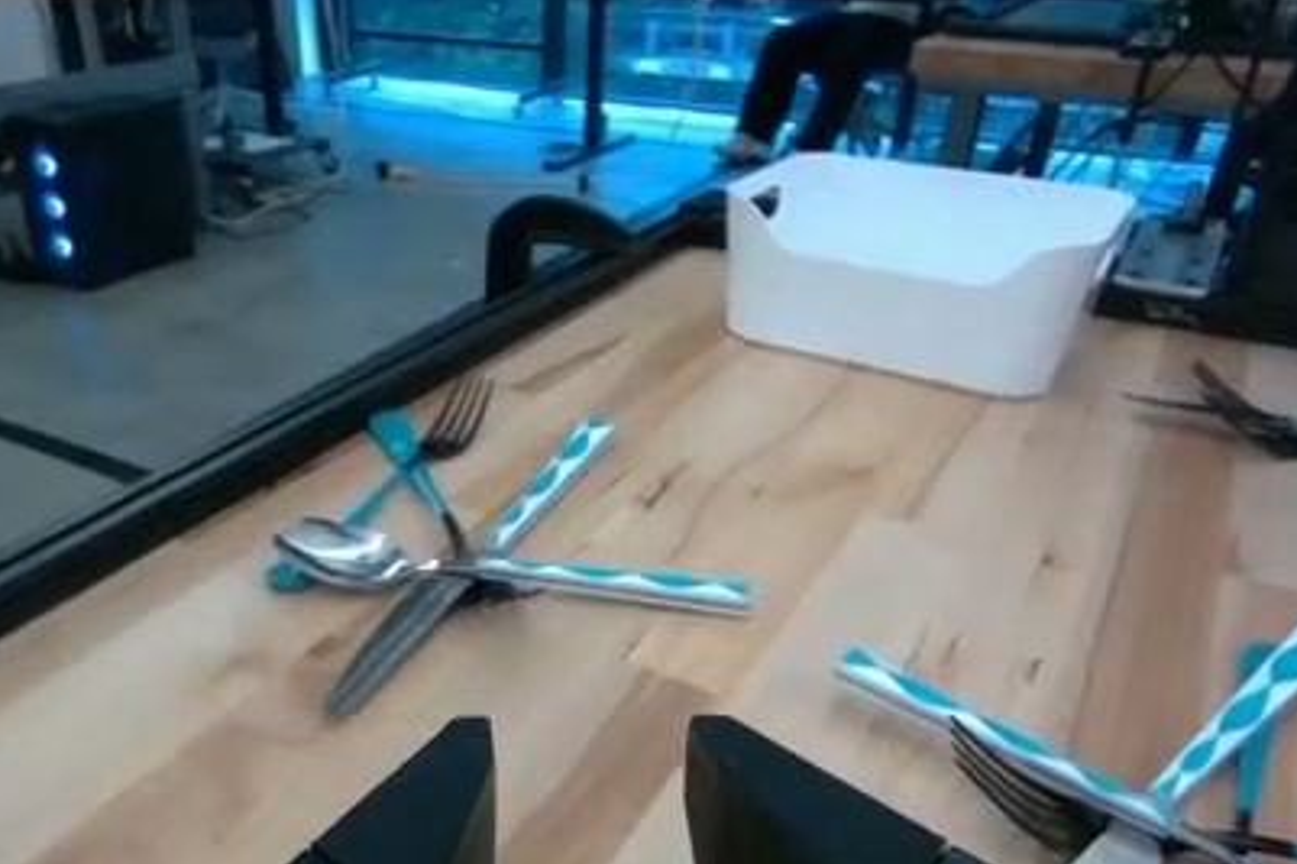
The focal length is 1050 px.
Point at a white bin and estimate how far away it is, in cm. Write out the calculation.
Location: (926, 283)
Edge pixels: (727, 250), (1090, 297)
Apparent size = √((1090 - 727)² + (297 - 250)²) = 366 px
True size ≈ 18.4 cm
Distance from the camera = focal length × true size / apparent size = 1050 × 18.4 / 366 = 52.8 cm
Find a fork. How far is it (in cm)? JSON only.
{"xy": [454, 428], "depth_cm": 50.7}
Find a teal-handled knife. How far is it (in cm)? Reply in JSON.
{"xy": [431, 593], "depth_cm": 38.5}
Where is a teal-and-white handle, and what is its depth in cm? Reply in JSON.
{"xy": [648, 587], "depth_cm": 38.4}
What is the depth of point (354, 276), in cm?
347.1
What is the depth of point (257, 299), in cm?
329.7
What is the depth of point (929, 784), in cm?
31.0
